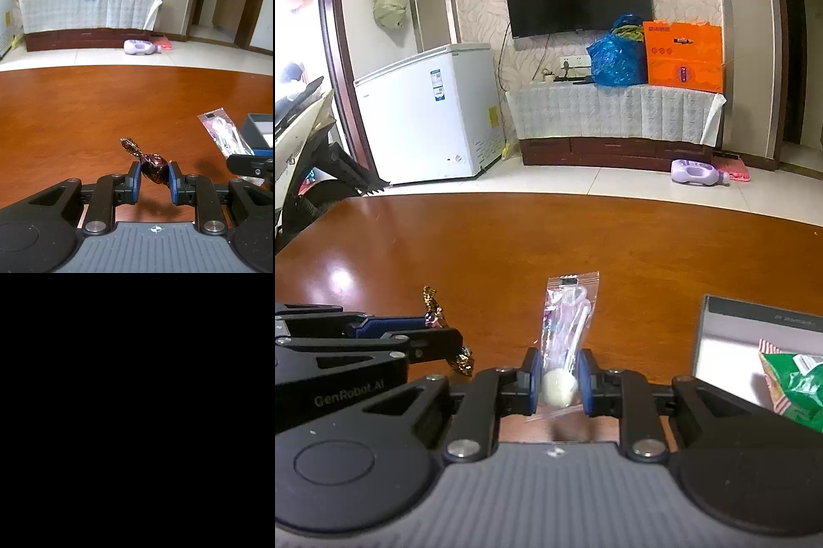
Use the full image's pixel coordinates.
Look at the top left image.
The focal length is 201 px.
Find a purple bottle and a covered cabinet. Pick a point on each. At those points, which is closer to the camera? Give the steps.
Purple bottle: at (141, 47), depth ≈ 182.3 cm
Covered cabinet: at (87, 12), depth ≈ 159.7 cm
Depths: 159.7 < 182.3
Answer: covered cabinet
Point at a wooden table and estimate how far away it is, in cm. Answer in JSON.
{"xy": [43, 117], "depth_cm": 29.9}
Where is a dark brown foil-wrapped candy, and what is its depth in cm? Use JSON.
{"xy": [151, 168], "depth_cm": 14.0}
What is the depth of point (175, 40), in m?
2.451
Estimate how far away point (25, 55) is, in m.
1.619
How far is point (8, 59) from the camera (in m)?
1.530
